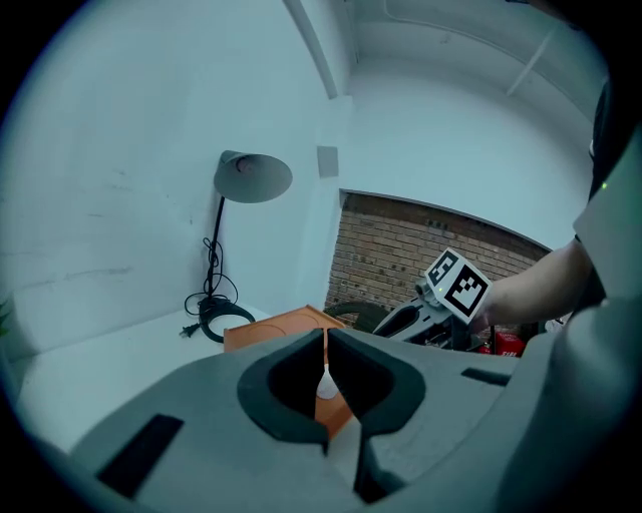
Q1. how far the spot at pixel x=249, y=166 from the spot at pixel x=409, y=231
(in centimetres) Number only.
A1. 120.6

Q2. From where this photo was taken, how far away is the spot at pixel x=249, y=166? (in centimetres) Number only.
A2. 26.1

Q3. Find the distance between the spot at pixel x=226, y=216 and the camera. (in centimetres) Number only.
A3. 45.4

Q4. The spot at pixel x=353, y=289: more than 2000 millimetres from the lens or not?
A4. No.

